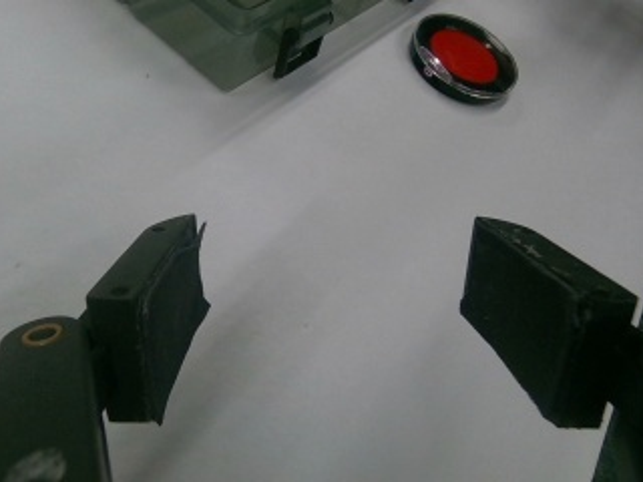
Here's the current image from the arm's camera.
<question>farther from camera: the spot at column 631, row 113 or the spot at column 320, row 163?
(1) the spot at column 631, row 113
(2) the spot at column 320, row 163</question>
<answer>(1) the spot at column 631, row 113</answer>
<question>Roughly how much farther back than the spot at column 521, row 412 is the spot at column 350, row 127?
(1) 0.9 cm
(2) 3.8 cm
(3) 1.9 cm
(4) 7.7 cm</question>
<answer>(2) 3.8 cm</answer>
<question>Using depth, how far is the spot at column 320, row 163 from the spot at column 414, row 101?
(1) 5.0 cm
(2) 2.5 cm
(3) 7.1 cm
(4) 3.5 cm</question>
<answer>(3) 7.1 cm</answer>
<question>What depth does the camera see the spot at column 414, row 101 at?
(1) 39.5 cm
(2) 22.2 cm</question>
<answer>(2) 22.2 cm</answer>
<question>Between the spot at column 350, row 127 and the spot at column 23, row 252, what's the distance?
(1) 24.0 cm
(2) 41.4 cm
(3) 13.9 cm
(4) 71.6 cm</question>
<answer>(3) 13.9 cm</answer>
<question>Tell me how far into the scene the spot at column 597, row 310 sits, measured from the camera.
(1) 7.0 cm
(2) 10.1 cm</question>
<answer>(1) 7.0 cm</answer>
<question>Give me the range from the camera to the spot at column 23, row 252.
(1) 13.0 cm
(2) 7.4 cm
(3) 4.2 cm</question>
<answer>(1) 13.0 cm</answer>
